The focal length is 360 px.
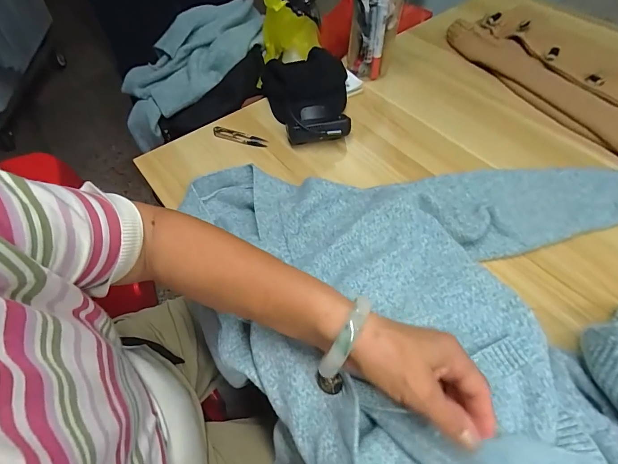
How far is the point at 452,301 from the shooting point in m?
0.381

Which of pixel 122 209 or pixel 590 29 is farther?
pixel 590 29

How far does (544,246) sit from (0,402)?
575 millimetres

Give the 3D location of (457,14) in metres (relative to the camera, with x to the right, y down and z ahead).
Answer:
(0.308, -0.459, 0.796)

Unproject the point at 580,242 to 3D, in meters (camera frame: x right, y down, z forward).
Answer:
(0.352, 0.013, 0.516)

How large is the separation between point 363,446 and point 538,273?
33.0 cm

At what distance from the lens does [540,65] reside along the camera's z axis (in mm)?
720

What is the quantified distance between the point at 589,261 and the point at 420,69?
1.405ft

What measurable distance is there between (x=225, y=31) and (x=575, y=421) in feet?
3.043

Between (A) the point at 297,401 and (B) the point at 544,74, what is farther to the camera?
(B) the point at 544,74

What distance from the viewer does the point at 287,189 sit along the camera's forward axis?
0.516m

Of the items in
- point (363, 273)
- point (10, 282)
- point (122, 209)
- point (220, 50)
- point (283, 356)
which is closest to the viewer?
point (10, 282)

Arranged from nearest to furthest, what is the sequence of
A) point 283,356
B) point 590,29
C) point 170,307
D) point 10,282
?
point 10,282, point 283,356, point 170,307, point 590,29

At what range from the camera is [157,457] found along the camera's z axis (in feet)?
1.031

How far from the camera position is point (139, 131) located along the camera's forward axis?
901mm

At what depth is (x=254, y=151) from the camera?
2.008 ft

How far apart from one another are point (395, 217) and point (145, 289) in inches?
30.83

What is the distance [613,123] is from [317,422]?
670mm

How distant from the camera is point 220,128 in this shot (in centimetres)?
61.7

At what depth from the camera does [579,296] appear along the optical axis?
47.9 cm

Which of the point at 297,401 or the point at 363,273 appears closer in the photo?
the point at 297,401

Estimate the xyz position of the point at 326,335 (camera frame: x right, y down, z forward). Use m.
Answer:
(0.012, 0.077, 0.269)

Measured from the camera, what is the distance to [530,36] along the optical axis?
729 millimetres
